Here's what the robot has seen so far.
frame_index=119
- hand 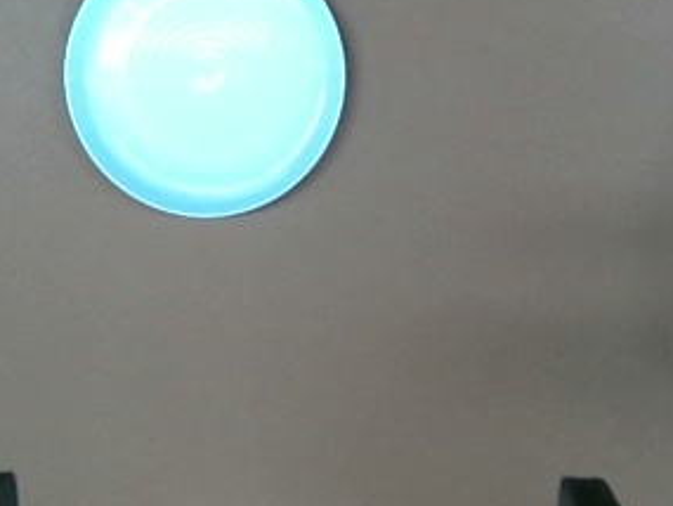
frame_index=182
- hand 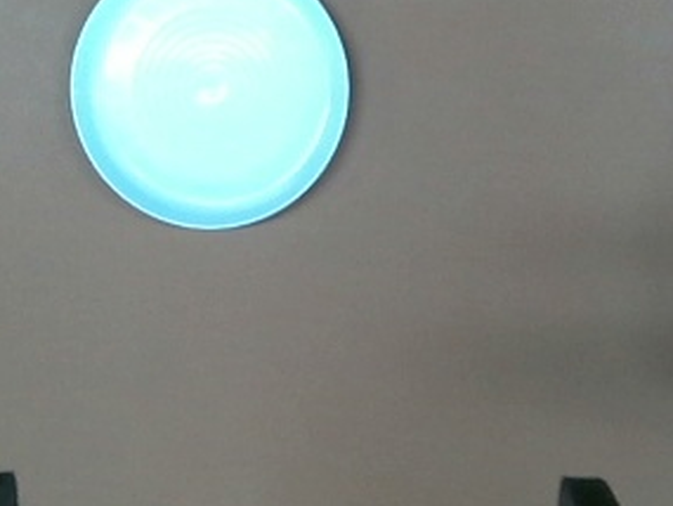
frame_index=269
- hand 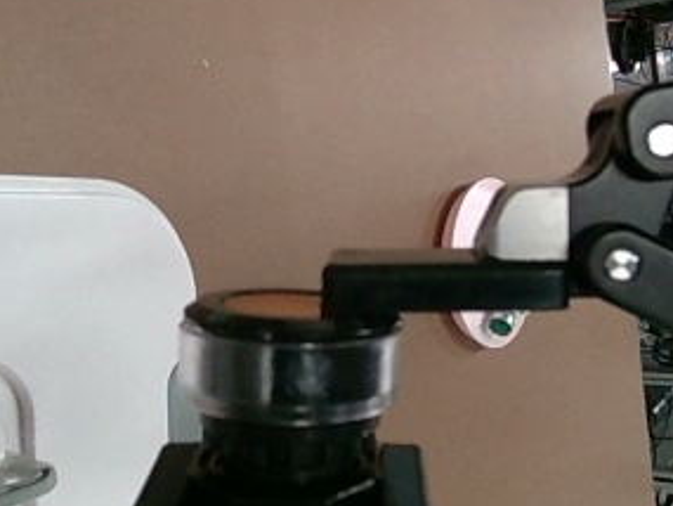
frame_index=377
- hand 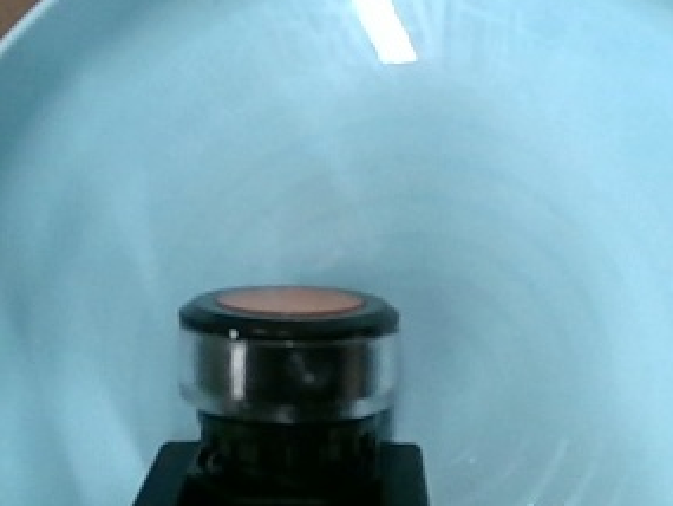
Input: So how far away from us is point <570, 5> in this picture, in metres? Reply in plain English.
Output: Point <570, 5> sits 0.16 m from the camera.
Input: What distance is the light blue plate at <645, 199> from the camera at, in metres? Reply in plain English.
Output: The light blue plate at <645, 199> sits 0.16 m from the camera.
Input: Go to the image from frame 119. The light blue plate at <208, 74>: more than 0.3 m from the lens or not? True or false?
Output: true
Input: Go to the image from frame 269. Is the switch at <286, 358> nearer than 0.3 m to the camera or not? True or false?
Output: true
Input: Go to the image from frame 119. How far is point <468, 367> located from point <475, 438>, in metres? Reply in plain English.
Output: The actual distance between point <468, 367> and point <475, 438> is close to 0.05 m.
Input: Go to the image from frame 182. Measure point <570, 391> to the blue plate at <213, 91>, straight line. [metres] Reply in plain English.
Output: Measured in 3D, the distance from point <570, 391> to the blue plate at <213, 91> is 0.32 m.
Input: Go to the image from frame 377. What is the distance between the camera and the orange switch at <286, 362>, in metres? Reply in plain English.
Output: Seen from the camera, the orange switch at <286, 362> lies at a depth of 0.13 m.
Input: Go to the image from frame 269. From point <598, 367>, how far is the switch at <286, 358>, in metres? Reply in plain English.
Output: The distance of point <598, 367> from the switch at <286, 358> is about 1.20 m.
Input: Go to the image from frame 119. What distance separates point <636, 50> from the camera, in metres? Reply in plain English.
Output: The camera is separated from point <636, 50> by 0.60 m.
